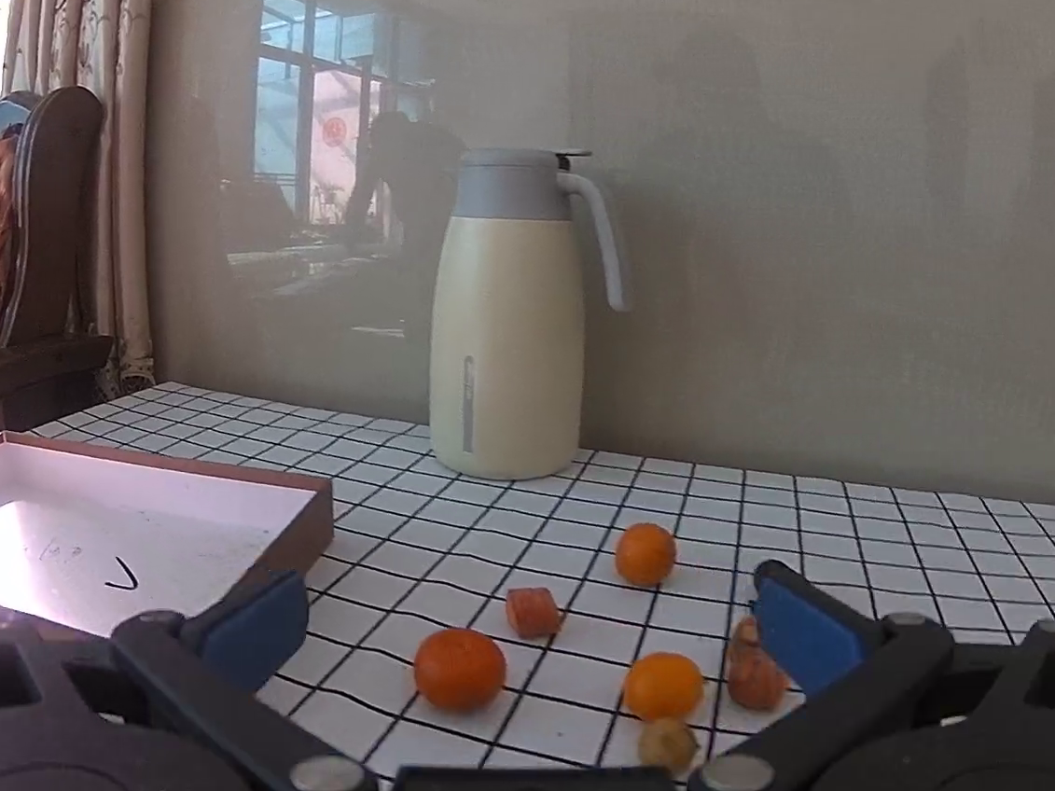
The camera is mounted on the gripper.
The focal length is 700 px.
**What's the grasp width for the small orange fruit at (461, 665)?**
4.2 centimetres

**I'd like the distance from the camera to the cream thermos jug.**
54.5 centimetres

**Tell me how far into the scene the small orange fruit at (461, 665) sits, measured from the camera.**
29.7 centimetres

